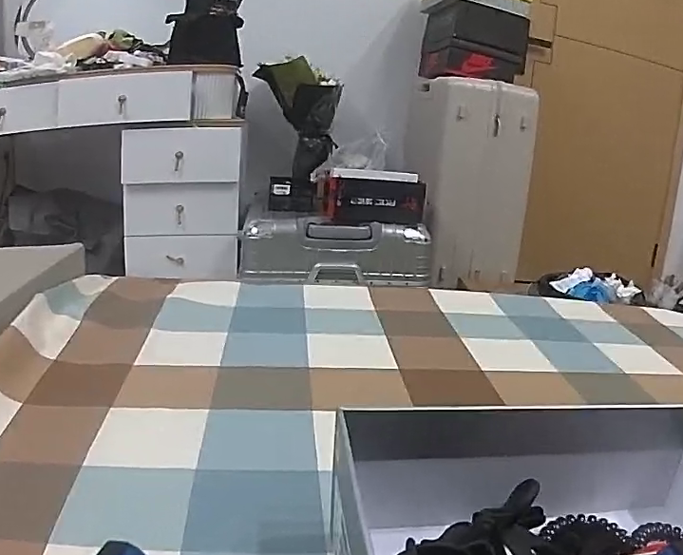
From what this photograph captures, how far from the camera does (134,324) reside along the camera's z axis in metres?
0.463

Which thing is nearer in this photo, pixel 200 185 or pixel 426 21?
pixel 200 185

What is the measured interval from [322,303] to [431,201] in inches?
46.35

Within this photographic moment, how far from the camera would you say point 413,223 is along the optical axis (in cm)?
146.7

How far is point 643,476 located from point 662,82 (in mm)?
2360

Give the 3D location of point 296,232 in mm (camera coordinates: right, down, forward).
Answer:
(-109, -111, 1429)

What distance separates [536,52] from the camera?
203.0cm

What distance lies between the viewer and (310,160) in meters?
1.895

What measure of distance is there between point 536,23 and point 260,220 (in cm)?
134.8

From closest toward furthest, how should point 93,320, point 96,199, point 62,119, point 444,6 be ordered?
point 93,320
point 62,119
point 444,6
point 96,199

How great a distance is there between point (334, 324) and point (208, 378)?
0.144 m

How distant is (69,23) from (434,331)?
192.0cm

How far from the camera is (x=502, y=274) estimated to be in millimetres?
1711

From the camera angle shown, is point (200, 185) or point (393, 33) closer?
point (200, 185)

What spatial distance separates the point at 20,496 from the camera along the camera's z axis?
0.248 meters

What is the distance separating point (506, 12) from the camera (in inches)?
63.67

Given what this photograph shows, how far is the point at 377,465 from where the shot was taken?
0.785 feet

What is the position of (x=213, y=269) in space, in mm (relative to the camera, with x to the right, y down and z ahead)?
(-372, -30, 1677)

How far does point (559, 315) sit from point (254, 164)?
1.606 m

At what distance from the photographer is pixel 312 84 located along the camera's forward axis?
68.87 inches

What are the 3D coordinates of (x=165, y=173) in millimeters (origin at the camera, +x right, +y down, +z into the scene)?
(-490, -301, 1573)

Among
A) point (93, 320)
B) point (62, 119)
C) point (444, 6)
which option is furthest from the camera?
point (444, 6)

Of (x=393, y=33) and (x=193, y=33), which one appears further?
(x=393, y=33)
